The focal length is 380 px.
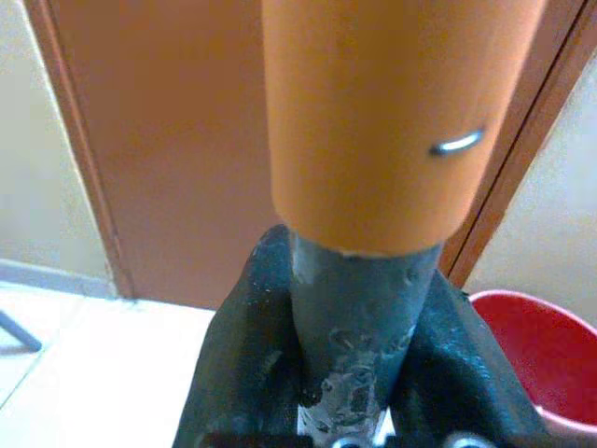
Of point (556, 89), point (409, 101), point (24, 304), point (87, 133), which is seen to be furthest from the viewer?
point (24, 304)

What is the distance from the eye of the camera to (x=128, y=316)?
962 mm

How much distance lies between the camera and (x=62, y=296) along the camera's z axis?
0.98 meters

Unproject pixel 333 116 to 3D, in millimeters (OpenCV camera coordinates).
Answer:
(4, -14, 47)

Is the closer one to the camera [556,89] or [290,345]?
[290,345]

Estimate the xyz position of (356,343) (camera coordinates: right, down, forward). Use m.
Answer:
(0.008, 0.018, 0.058)

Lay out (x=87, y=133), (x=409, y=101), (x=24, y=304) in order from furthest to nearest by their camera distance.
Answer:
(x=24, y=304)
(x=87, y=133)
(x=409, y=101)

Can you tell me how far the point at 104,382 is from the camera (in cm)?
83.9

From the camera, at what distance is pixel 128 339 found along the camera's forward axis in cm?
91.7

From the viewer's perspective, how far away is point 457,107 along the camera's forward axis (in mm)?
46

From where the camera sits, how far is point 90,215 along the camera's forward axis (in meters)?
0.85

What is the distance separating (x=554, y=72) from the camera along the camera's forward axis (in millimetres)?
550

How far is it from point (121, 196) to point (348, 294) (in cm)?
85.9

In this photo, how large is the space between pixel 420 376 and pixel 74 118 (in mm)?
816

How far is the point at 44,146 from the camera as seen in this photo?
29.85 inches

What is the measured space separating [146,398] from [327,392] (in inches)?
35.58

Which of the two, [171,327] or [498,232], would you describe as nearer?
[498,232]

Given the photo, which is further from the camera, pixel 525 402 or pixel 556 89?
pixel 556 89

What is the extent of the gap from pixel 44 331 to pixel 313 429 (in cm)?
106.4

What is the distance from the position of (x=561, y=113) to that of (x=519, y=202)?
17.1 cm

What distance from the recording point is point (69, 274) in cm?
96.7

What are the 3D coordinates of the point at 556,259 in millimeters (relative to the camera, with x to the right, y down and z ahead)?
(518, 71, 769)

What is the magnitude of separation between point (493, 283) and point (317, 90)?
903 mm
